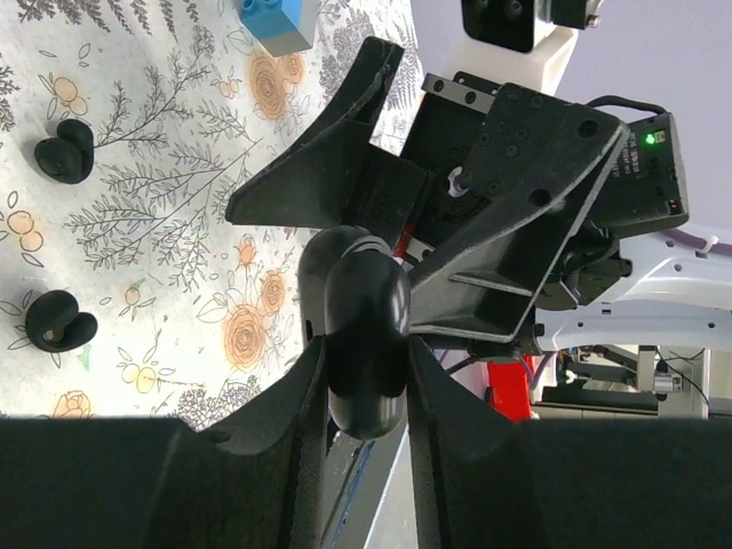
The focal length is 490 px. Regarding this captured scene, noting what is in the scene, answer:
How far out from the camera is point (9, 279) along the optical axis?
18.9 cm

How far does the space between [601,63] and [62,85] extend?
0.646 metres

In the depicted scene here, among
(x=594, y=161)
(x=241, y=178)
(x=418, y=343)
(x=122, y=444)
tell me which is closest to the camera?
(x=122, y=444)

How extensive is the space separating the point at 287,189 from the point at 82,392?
126mm

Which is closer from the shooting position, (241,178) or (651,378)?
(241,178)

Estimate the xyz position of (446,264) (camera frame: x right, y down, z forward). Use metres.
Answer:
(0.029, -0.003, 0.174)

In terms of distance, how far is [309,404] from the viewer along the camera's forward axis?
92 millimetres

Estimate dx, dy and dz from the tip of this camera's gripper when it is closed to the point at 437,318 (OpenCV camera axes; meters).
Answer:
(0.026, -0.003, 0.043)

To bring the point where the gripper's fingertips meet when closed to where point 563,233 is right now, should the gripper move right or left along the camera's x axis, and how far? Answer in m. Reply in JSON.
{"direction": "right", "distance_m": 0.079}

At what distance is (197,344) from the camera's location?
0.275 m

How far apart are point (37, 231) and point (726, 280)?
0.409 m

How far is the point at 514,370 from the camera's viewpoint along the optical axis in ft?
3.176

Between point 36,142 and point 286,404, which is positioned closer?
point 286,404

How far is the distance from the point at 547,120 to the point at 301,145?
11.0 cm

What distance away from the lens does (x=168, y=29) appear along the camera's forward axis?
262 mm

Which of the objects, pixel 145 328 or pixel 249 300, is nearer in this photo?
pixel 145 328

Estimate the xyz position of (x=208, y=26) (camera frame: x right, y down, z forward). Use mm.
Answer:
(-92, -145, 290)

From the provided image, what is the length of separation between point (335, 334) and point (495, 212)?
0.288ft

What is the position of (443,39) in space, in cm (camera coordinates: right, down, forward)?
(10.6, -32.2, 67.1)

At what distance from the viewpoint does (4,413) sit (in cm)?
18.5

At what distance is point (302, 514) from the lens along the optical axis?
0.081 meters

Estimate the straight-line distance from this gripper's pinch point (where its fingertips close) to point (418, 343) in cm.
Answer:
2.0

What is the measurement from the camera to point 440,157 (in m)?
0.256

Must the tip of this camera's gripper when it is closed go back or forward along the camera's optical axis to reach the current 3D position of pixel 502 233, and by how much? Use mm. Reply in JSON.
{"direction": "forward", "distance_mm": 32}

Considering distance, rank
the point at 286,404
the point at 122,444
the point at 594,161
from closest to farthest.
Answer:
1. the point at 122,444
2. the point at 286,404
3. the point at 594,161

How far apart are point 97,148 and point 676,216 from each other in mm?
292

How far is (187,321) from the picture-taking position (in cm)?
27.0
